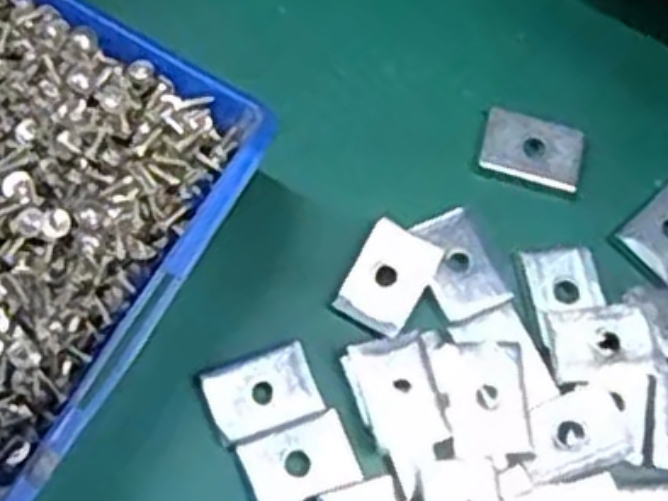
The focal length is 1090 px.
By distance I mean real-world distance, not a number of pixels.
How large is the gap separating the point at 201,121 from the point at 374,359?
7.8 cm

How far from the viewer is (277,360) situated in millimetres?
291

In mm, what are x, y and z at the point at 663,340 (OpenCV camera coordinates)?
(85, 23, 308)

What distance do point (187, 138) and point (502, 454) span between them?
113 mm

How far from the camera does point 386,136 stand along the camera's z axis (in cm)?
32.5

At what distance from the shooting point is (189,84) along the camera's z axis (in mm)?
272

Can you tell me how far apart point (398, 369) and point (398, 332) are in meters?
0.011

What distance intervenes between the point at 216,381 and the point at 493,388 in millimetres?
71

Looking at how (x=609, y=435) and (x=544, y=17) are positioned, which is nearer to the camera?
(x=609, y=435)

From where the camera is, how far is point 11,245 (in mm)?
258

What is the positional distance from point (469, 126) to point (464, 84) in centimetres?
1.4

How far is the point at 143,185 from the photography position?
10.27 inches

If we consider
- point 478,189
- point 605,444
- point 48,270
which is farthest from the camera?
point 478,189

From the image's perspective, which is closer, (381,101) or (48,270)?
(48,270)

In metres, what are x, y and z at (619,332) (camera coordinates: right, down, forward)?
(0.074, 0.021, 0.304)

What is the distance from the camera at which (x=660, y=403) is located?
0.997 feet

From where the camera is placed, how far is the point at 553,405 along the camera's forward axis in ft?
0.970

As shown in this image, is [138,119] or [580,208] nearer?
[138,119]

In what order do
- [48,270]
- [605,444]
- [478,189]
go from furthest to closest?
[478,189], [605,444], [48,270]

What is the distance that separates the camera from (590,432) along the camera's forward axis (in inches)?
11.62

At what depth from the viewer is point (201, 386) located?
29.0cm

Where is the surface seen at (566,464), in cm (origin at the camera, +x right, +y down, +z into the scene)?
(5.7, 5.3, 29.2)
